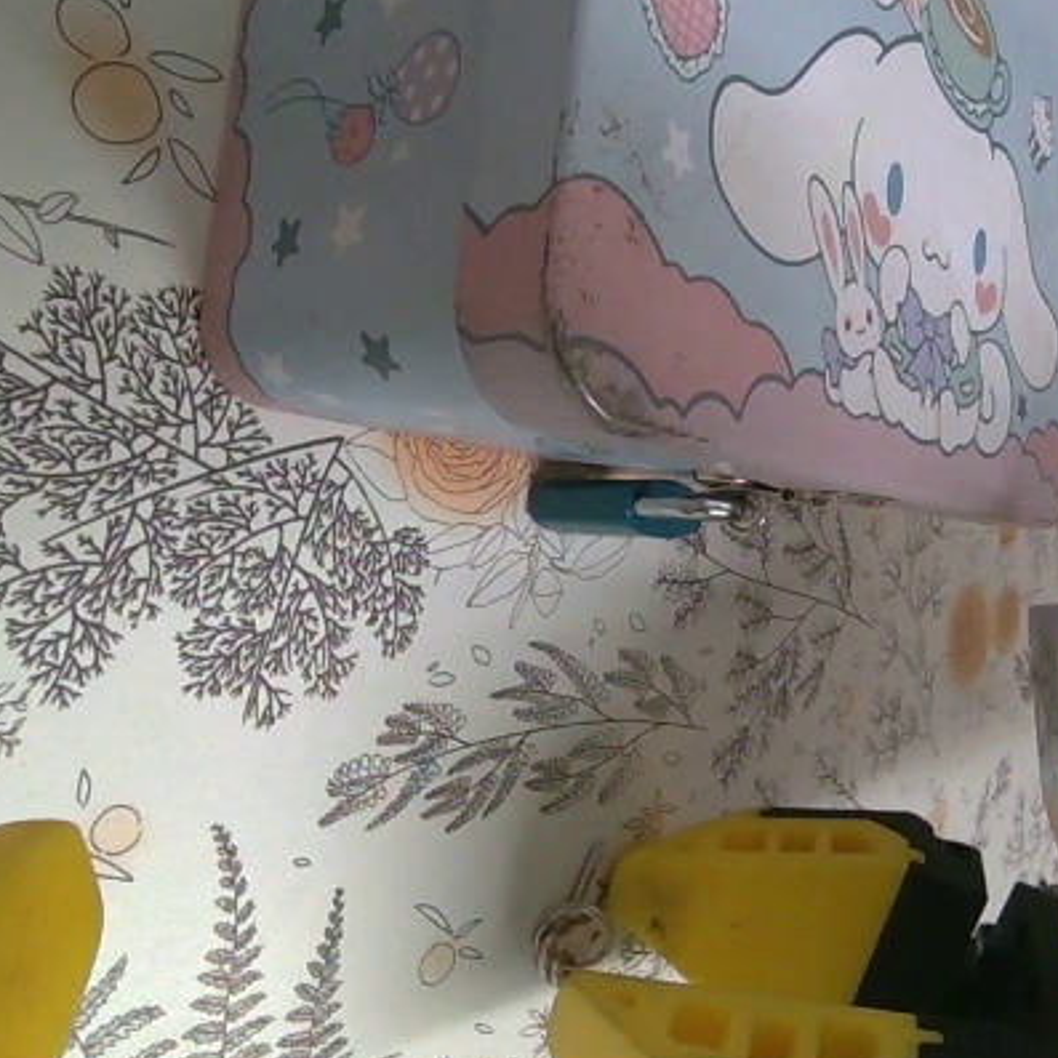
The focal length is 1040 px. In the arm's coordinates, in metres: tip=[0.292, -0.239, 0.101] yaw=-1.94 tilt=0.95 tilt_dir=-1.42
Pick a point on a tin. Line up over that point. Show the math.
Tin: at (662, 134)
Where the gripper would land: (144, 714)
Gap right in the image ≈ 0.023 m
Gap up in the image ≈ 0.072 m
Image right, in the arm's axes = (cos(yaw), sin(yaw)) = (cos(-1.94), sin(-1.94)) = (-0.361, -0.933)
Image up, in the arm's axes = (-sin(yaw), cos(yaw)) = (0.933, -0.361)
Move = gap right * image right + gap up * image up = 0.023 * (-0.361, -0.933) + 0.072 * (0.933, -0.361) = (0.059, -0.047) m
Goal = tip + move = (0.292, -0.239) + (0.059, -0.047) = (0.351, -0.286) m
Distance to move = sqrt(0.059^2 + (-0.047)^2) = 0.075 m
Lined up before the move (within 0.02 m)? 0.075 >= 0.02, so no
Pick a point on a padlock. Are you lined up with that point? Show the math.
Padlock: at (606, 499)
Where the gripper would land: (144, 714)
Gap right in the image ≈ 0.079 m
Gap up in the image ≈ 0.028 m
Image right, in the arm's axes = (cos(yaw), sin(yaw)) = (cos(-1.94), sin(-1.94)) = (-0.361, -0.933)
Image up, in the arm's axes = (-sin(yaw), cos(yaw)) = (0.933, -0.361)
Move = gap right * image right + gap up * image up = 0.079 * (-0.361, -0.933) + 0.028 * (0.933, -0.361) = (-0.002, -0.084) m
Goal = tip + move = (0.292, -0.239) + (-0.002, -0.084) = (0.290, -0.323) m
Distance to move = sqrt((-0.002)^2 + (-0.084)^2) = 0.084 m
Lined up (within 0.02 m)? 0.084 >= 0.02, so no
